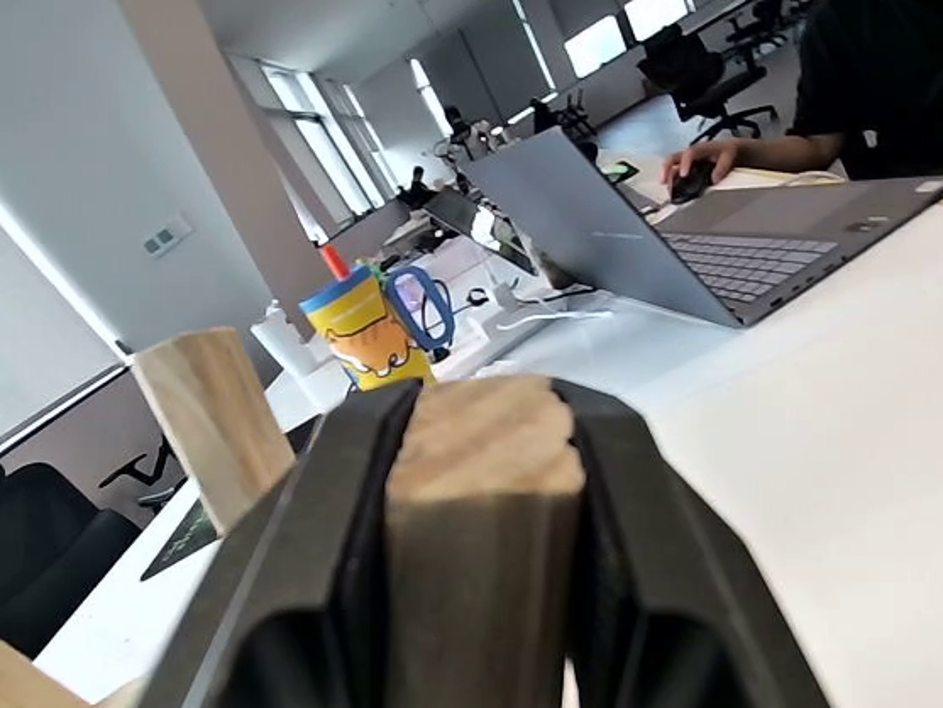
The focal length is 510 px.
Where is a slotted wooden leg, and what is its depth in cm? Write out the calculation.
Location: (485, 483)
Endpoints: (389, 567), (570, 569)
Span in pixels = √((570 − 389)² + (569 − 567)²) = 181 px
True span ≈ 2.3 cm
Depth = focal length × true span / span in pixels = 510 × 2.3 / 181 = 6.5 cm
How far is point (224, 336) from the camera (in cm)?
15.3
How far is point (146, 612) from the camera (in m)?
0.589
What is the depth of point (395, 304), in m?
0.546
